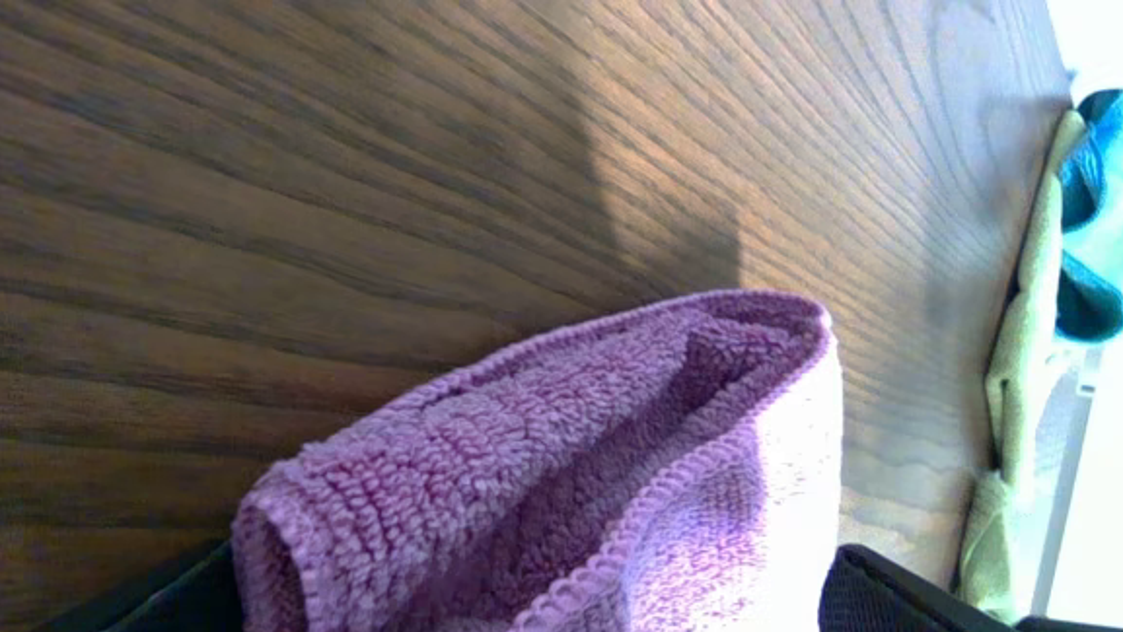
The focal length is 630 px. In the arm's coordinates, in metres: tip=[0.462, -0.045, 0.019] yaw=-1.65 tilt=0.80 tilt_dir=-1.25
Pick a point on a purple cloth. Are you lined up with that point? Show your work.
Purple cloth: pixel (553, 537)
Going straight down, the gripper lands at: (520, 574)
Gap right in the image: about 0.011 m
Gap up in the image: about 0.001 m
Image right, in the arm's axes = (cos(yaw), sin(yaw)) = (cos(-1.65), sin(-1.65)) = (-0.079, -0.997)
Image up, in the arm's axes = (-sin(yaw), cos(yaw)) = (0.997, -0.079)
Move = gap right * image right + gap up * image up = 0.011 * (-0.079, -0.997) + 0.001 * (0.997, -0.079) = (0.000, -0.011) m
Target = tip + move = (0.462, -0.045) + (0.000, -0.011) = (0.462, -0.056) m
Length of the move = sqrt(0.000^2 + (-0.011)^2) = 0.011 m
Lined up (within 0.02 m)? 0.011 < 0.02, so yes
